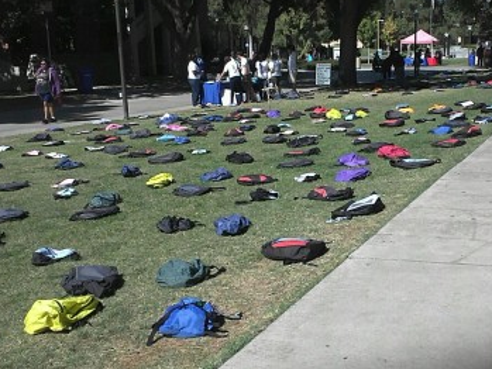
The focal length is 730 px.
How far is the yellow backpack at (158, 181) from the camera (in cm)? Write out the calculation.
Endpoints: (145, 183), (173, 177)
True size: about 37.9 cm
Size in the image = sqrt((173 - 145)^2 + (183 - 177)^2) = 29 px
Depth = focal length * true size / size in the image = 730 * 37.9 / 29 = 954.0 cm
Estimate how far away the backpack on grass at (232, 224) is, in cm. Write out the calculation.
Endpoints: (214, 229), (251, 221)
True size: about 36.0 cm
Size in the image = sqrt((251 - 214)^2 + (229 - 221)^2) = 38 px
Depth = focal length * true size / size in the image = 730 * 36.0 / 38 = 691.6 cm
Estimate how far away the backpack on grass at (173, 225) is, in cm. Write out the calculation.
Endpoints: (156, 224), (195, 224)
True size: about 39.0 cm
Size in the image = 195 - 156 = 39 px
Depth = focal length * true size / size in the image = 730 * 39.0 / 39 = 730.0 cm
